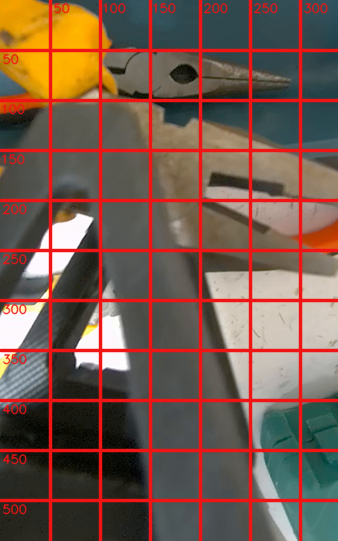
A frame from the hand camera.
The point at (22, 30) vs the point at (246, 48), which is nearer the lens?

the point at (22, 30)

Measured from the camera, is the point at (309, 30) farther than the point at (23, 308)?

no

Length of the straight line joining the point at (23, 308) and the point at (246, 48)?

16 cm

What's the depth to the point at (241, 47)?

16 cm

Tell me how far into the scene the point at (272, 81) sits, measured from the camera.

15 cm

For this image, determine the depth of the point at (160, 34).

15 cm

